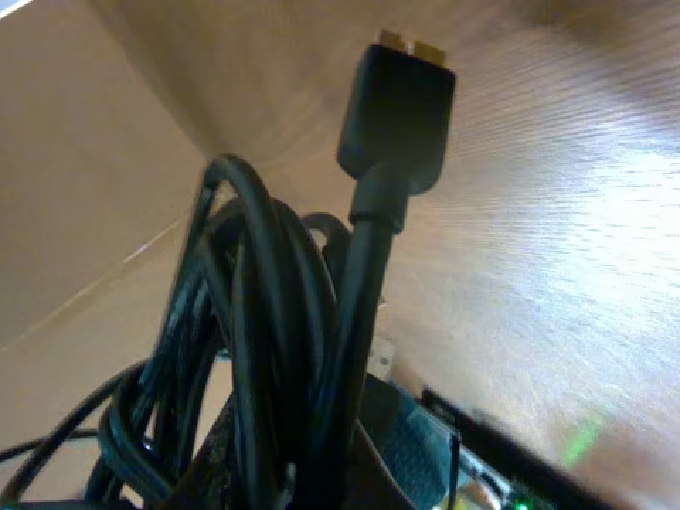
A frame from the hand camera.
Operator: depth from camera for the spot at x=512, y=84
Robot: approx. 5.8 inches
Operator: Estimate depth: the spot at x=194, y=182.
Robot: approx. 31.3 inches
Operator: Please estimate how far the spot at x=33, y=387 lies from the spot at x=512, y=84.
Robot: approx. 32.6 inches
Operator: Depth order question: does the spot at x=354, y=336 come after the spot at x=479, y=123 going away from the camera?
Robot: no
Operator: What depth would a depth sensor at the camera report for the spot at x=357, y=343?
Robot: approx. 3.2 inches
Operator: Let me know the depth of the spot at x=363, y=333.
Robot: approx. 3.3 inches
Operator: Please verify whether the lens is less than 10 inches from the spot at x=33, y=387.
Robot: no
Operator: How far apart, point to point, are the spot at x=357, y=343 and the spot at x=194, y=182?
Robot: approx. 30.4 inches
